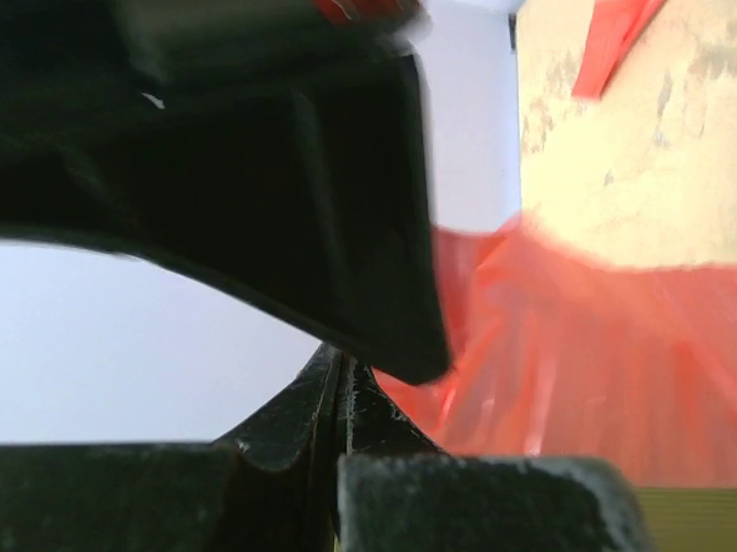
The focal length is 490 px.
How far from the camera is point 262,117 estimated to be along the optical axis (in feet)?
0.298

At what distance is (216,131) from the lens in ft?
0.292

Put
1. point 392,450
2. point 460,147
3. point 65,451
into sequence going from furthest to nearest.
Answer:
point 460,147, point 392,450, point 65,451

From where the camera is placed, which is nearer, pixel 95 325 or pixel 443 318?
pixel 443 318

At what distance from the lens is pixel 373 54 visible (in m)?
0.090

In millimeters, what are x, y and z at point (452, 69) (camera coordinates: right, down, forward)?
(128, -318, 741)

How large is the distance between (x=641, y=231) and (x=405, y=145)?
43.3 centimetres

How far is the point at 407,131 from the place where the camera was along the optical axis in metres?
0.100

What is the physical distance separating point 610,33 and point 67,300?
26.13 inches

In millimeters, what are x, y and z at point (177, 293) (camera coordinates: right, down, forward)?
(-239, 22, 608)

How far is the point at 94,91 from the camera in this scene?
75mm

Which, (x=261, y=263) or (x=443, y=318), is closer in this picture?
(x=261, y=263)

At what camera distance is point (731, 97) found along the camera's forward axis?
0.371m

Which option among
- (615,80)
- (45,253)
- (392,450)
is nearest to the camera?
(392,450)

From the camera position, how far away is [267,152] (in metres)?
0.094

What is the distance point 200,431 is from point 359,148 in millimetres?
570

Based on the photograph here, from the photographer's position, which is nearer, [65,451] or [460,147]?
[65,451]

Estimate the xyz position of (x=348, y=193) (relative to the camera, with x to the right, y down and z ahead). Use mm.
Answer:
(-4, -18, 104)

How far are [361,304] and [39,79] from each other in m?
0.073

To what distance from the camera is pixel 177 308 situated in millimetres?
605

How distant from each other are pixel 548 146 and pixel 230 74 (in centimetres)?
61.5

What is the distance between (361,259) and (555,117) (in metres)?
0.590

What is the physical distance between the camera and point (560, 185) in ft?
1.942
